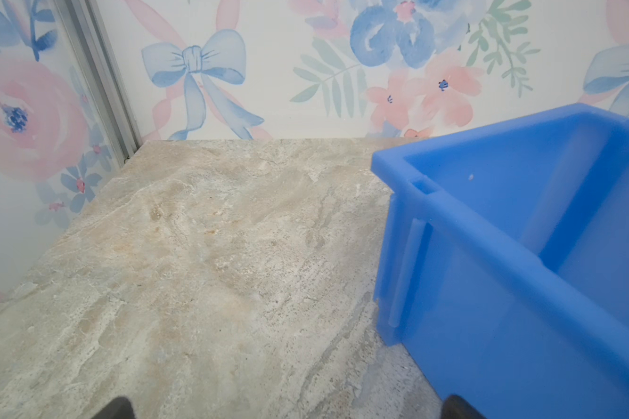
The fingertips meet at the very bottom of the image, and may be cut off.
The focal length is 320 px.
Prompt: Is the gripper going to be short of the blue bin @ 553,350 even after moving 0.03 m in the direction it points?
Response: No.

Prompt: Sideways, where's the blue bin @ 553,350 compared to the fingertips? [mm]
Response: Right by 87 mm.

